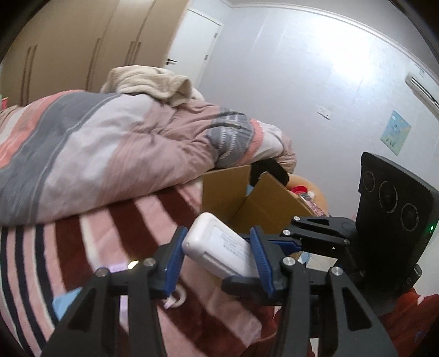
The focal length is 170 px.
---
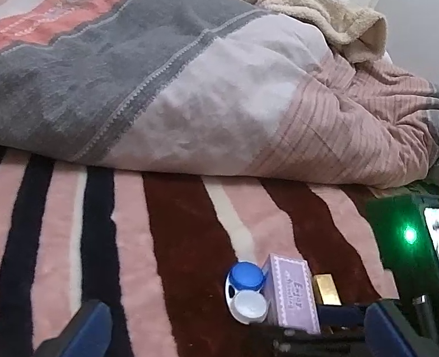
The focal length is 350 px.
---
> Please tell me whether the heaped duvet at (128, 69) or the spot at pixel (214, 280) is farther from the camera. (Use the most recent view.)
the heaped duvet at (128, 69)
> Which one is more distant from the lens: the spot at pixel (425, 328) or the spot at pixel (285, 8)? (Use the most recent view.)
the spot at pixel (285, 8)
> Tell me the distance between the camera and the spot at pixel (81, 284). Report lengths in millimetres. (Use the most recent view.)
242 millimeters
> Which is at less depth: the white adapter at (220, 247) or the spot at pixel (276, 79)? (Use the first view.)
the white adapter at (220, 247)
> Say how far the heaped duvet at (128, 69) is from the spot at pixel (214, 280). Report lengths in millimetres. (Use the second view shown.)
266 millimeters
